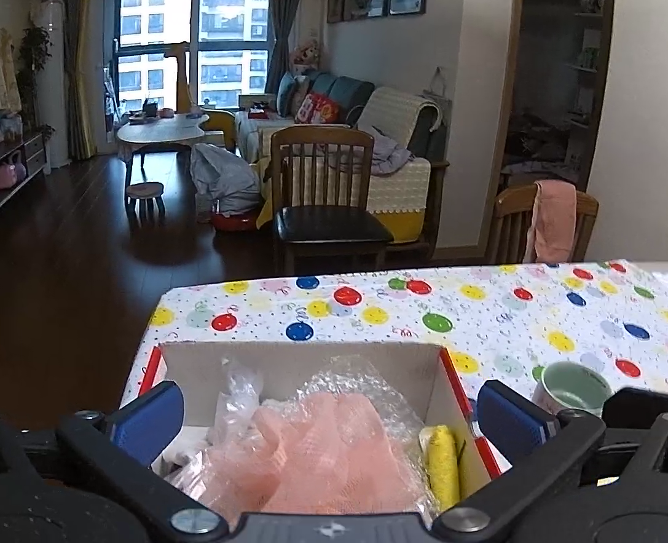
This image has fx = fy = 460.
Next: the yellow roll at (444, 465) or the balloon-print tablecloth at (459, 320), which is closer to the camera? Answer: the yellow roll
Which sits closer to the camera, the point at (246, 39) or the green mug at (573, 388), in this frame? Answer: the green mug at (573, 388)
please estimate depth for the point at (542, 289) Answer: about 78.4cm
